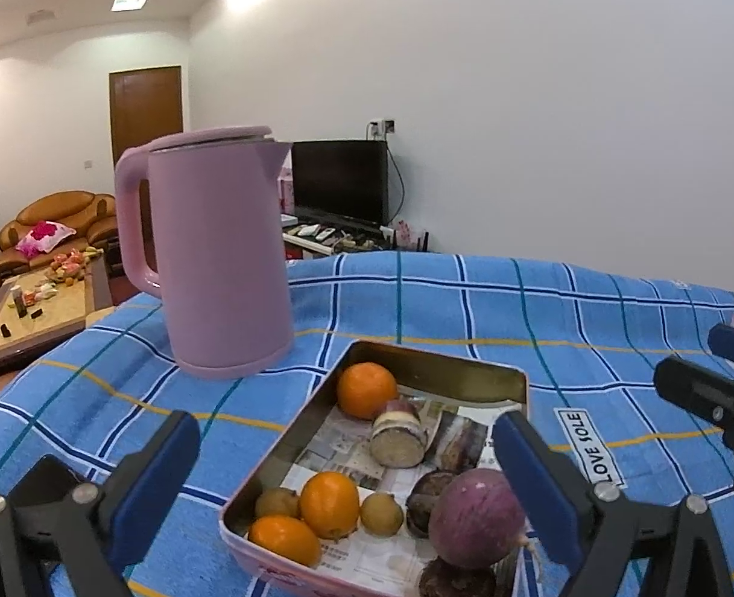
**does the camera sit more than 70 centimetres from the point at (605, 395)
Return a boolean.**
false

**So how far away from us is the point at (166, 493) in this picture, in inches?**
3.0 inches

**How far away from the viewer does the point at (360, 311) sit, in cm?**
42.9 centimetres

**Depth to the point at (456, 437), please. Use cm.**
22.4 centimetres

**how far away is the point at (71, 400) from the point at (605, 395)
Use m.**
0.502 metres

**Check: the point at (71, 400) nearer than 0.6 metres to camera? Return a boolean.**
true

